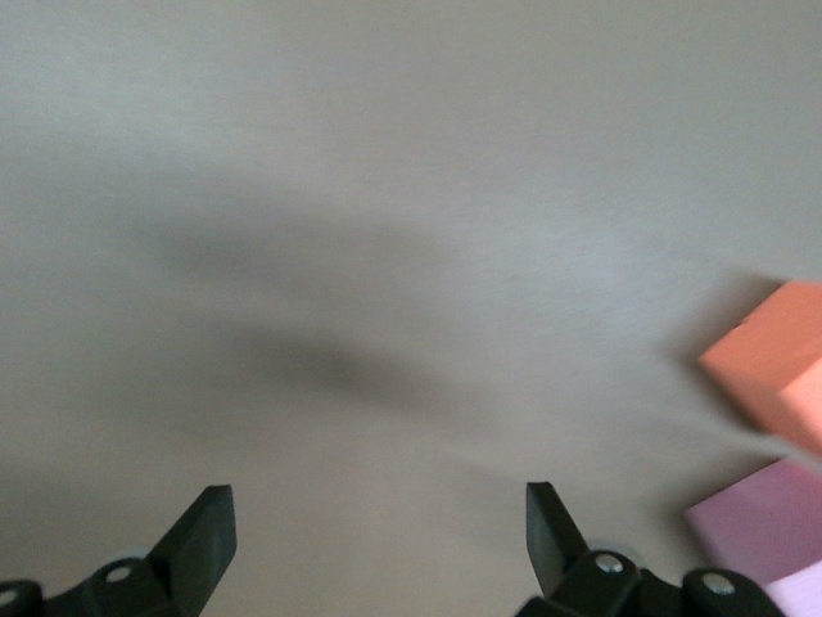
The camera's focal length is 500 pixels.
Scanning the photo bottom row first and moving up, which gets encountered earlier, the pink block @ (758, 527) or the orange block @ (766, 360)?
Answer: The pink block.
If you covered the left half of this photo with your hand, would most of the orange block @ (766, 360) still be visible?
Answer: Yes.
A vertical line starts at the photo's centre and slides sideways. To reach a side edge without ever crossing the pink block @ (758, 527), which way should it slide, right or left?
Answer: Left.
